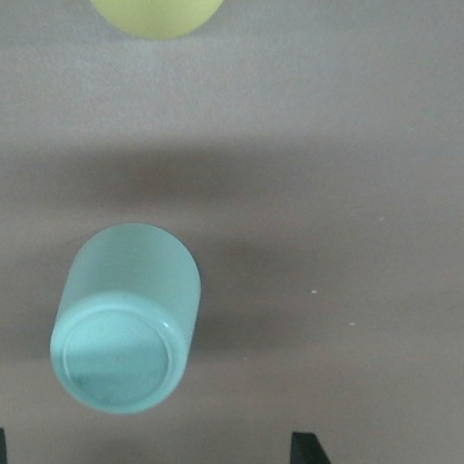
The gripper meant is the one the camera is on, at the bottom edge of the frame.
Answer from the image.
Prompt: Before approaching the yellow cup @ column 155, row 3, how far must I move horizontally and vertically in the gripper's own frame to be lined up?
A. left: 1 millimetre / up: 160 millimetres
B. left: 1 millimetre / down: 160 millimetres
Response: A.

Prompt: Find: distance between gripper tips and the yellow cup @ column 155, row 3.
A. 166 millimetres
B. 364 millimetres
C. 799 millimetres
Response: A.

